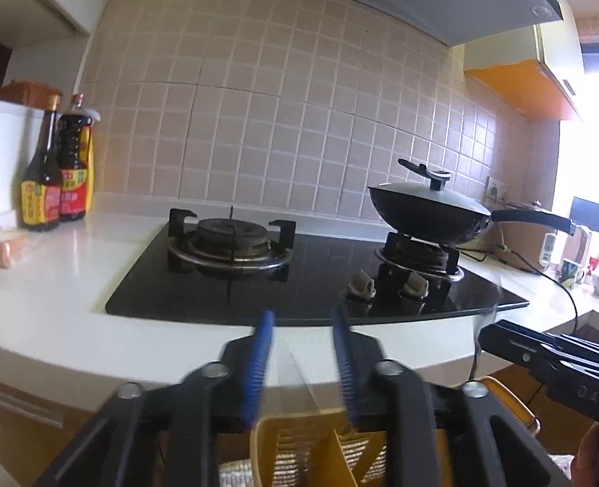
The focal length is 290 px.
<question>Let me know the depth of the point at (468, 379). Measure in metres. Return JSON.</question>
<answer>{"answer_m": 0.282}</answer>
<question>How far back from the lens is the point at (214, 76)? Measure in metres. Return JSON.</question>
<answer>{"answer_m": 0.635}</answer>
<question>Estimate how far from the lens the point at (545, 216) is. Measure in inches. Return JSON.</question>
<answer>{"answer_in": 13.1}</answer>
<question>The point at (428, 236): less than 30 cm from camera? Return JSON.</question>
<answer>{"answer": false}</answer>
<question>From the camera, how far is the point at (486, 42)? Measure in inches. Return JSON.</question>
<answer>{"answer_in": 26.5}</answer>
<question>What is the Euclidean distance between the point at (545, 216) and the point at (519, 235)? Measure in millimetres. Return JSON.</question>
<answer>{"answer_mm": 648}</answer>
